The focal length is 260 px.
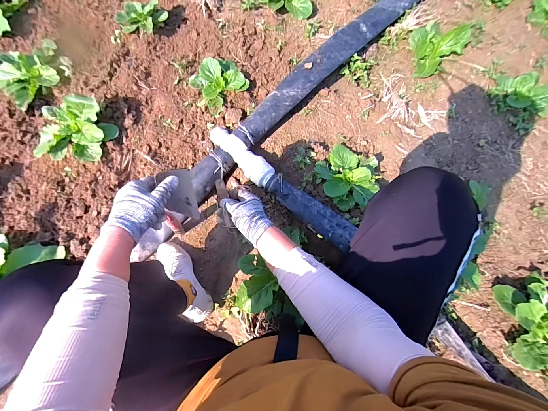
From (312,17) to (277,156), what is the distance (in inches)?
31.94

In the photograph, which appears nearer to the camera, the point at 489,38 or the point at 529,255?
the point at 529,255

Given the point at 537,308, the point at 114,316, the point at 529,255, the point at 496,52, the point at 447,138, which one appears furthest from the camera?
the point at 496,52

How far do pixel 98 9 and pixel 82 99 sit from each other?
66.3 centimetres

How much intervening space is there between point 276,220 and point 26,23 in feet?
5.025

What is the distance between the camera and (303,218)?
735mm

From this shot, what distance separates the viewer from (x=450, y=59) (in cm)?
111.5

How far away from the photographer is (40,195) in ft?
2.826

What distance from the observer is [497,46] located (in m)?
1.208

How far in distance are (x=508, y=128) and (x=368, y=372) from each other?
1185mm

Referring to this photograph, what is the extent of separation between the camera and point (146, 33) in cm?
105.0

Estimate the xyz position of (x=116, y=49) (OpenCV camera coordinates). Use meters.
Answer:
(-0.640, -0.635, 1.049)

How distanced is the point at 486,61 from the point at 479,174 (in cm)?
63.1

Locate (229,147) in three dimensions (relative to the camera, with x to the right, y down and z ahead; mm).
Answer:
(-145, -187, 835)

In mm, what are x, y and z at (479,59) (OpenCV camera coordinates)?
(921, -653, 1155)

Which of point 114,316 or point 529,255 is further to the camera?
point 529,255

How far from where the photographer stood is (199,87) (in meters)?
0.972

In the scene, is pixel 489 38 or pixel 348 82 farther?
pixel 489 38

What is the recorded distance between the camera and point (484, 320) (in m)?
0.713

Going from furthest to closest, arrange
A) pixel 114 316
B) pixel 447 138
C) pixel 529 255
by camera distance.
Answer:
1. pixel 447 138
2. pixel 529 255
3. pixel 114 316

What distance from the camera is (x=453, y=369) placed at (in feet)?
0.779

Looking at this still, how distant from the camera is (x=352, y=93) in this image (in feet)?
3.196

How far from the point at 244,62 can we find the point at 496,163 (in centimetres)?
101.8
